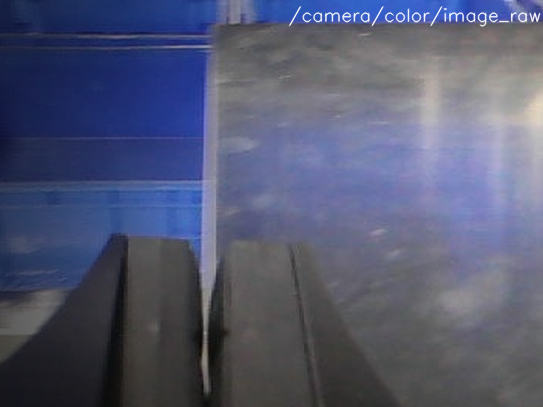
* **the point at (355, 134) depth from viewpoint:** 51.2 cm.
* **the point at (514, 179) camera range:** 48.2 cm.
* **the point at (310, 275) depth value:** 10.9 cm.
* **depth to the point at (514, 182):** 48.1 cm.
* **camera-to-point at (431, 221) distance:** 45.0 cm.
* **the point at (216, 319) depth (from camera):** 10.1 cm.
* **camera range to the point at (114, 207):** 85.3 cm.
